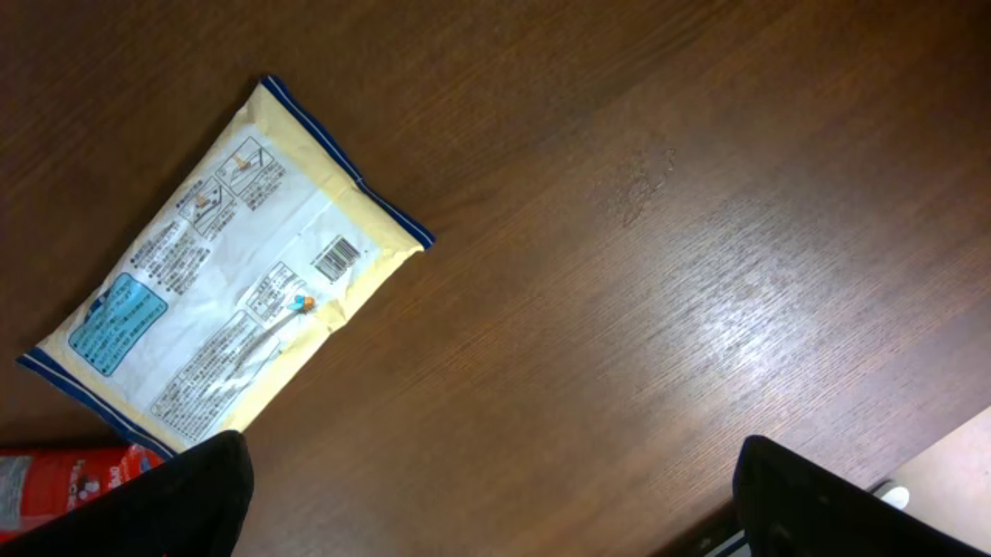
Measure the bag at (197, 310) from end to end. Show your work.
True size: about 22.1 cm
Edge pixels: (98, 410), (348, 160)
Size in pixels = sqrt((348 - 98)^2 + (410 - 160)^2) = 354 px
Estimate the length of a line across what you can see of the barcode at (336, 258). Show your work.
True size: about 2.4 cm
Edge pixels: (324, 273), (350, 244)
Size in pixels = sqrt((350 - 324)^2 + (273 - 244)^2) = 39 px
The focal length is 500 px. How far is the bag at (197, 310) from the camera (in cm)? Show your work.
Distance = focal length * true size / size in pixels = 500 * 22.1 / 354 = 31.2 cm
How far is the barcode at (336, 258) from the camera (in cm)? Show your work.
Distance = focal length * true size / size in pixels = 500 * 2.4 / 39 = 30.8 cm
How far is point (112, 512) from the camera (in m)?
0.063
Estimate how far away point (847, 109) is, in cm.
34.0
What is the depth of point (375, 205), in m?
0.306
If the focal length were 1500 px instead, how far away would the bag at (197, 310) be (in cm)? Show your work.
Distance = focal length * true size / size in pixels = 1500 * 22.1 / 354 = 93.6 cm
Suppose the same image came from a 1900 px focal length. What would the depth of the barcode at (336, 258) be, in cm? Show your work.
Distance = focal length * true size / size in pixels = 1900 * 2.4 / 39 = 116.9 cm
